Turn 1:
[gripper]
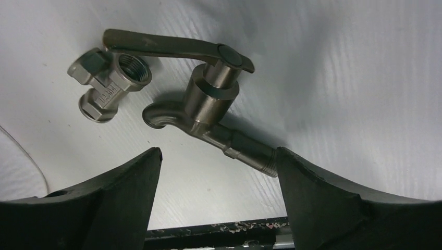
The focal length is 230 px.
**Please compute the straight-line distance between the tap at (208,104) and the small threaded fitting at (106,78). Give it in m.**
0.070 meters

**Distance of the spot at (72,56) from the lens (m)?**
0.163 meters

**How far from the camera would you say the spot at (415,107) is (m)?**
0.135 meters

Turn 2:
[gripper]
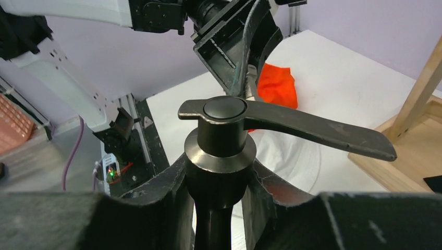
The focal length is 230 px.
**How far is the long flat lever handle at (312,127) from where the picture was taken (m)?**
0.075 meters

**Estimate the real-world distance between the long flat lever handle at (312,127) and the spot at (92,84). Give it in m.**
0.507 meters

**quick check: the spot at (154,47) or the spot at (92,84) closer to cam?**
The spot at (92,84)

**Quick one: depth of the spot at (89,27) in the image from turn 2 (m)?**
0.660 meters

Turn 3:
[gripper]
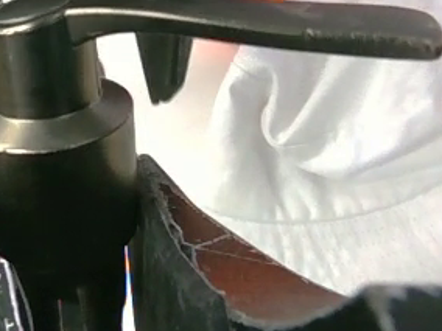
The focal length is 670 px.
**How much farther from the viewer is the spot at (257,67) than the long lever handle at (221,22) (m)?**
0.246 meters

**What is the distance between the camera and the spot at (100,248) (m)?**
0.115 meters

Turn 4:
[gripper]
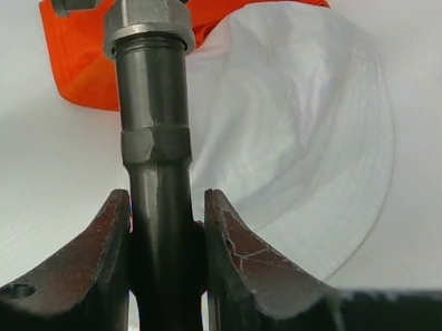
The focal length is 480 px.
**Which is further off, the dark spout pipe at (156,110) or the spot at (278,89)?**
The spot at (278,89)

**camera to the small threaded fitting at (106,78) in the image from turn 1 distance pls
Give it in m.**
0.143 meters

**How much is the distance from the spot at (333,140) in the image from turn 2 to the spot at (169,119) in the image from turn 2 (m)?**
0.662 meters

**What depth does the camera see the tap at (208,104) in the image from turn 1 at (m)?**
0.129 meters

